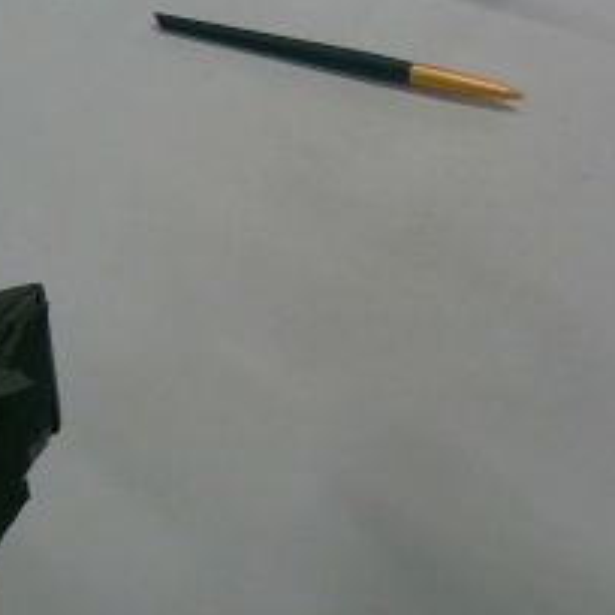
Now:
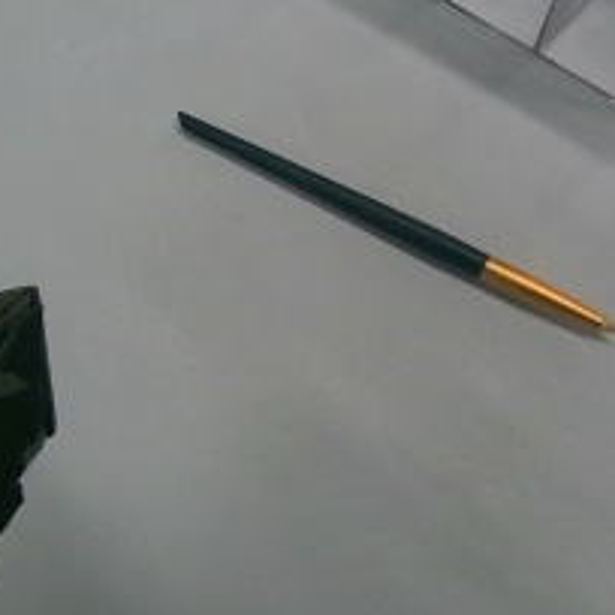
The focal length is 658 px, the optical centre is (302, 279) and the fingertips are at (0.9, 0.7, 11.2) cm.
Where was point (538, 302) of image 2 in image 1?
[456, 89]
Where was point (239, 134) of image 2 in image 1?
[204, 19]
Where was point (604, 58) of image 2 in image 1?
out of view
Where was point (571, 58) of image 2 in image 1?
out of view
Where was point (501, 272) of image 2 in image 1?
[424, 71]
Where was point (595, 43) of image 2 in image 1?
out of view
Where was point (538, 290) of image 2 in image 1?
[454, 79]
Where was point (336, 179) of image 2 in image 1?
[282, 34]
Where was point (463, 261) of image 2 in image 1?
[393, 73]
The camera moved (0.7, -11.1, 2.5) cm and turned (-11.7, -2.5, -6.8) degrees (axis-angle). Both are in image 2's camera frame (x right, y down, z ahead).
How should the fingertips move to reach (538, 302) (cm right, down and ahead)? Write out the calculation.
In image 1: (456, 89)
Lens distortion: small
Without the rotation = (456, 89) rotated by (11.7, 2.5, 6.8) degrees = (533, -47)
Disparity in y = -47 - 302 = -349 px
Pixels from centre = -47 - 279 = -326 px
Depth = (focal length * move down - pixels from centre * move ahead) / disparity = (658 * (-11.1) - (-326) * 2.5) / (-349) = (-7303.8 - (-815)) / (-349) = -6488.8 / (-349) = 18.6 cm
Right of the camera = (x - centre x) * depth / focal length = (538 - 302) * 18.6 / 658 = 6.7 cm
Down from the camera = (y - centre y) * depth / focal length = (302 - 279) * 18.6 / 658 = 0.7 cm
Offset = (right, down, depth) - fingertips = (6.7, 0.7, 18.6) - (0.9, 0.7, 11.2) = (5.8, 0.0, 7.4) cm
Is that point where the fingertips would close? no
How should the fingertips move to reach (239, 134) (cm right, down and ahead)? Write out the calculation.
In image 1: (204, 19)
Lens distortion: small
Without the rotation = (204, 19) rotated by (11.7, 2.5, 6.8) degrees = (267, -160)
Disparity in y = -160 - 134 = -294 px
Pixels from centre = -160 - 279 = -439 px
Depth = (focal length * move down - pixels from centre * move ahead) / disparity = (658 * (-11.1) - (-439) * 2.5) / (-294) = (-7303.8 - (-1097.5)) / (-294) = -6206.3 / (-294) = 21.1 cm
Right of the camera = (x - centre x) * depth / focal length = (239 - 302) * 21.1 / 658 = -2.0 cm
Down from the camera = (y - centre y) * depth / focal length = (134 - 279) * 21.1 / 658 = -4.6 cm
Offset = (right, down, depth) - fingertips = (-2.0, -4.6, 21.1) - (0.9, 0.7, 11.2) = (-2.9, -5.3, 9.9) cm
Is that point where the fingertips would close? no
